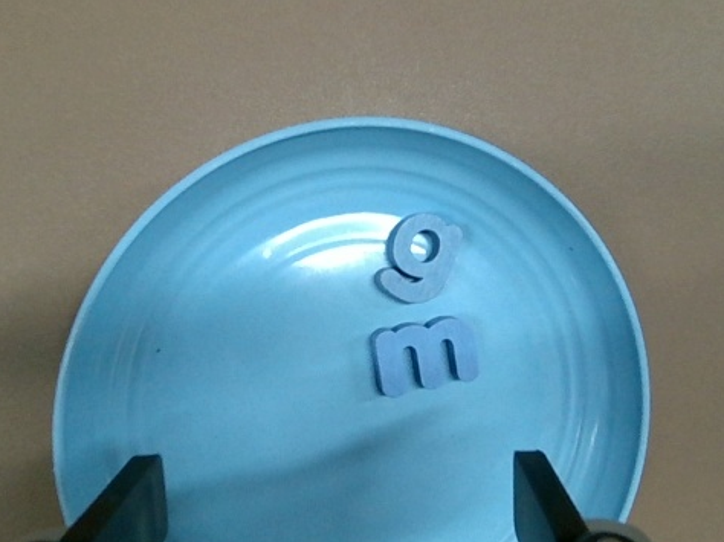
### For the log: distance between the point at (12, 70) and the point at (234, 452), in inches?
5.8 inches.

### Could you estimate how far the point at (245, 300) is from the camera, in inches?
8.1 inches.

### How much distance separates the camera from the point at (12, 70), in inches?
7.6 inches.

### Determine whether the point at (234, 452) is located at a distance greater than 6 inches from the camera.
Yes.

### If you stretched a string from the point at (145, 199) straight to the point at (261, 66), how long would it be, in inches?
2.4 inches.

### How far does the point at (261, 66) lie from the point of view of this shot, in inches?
8.1 inches.

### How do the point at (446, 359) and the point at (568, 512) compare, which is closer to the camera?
The point at (568, 512).

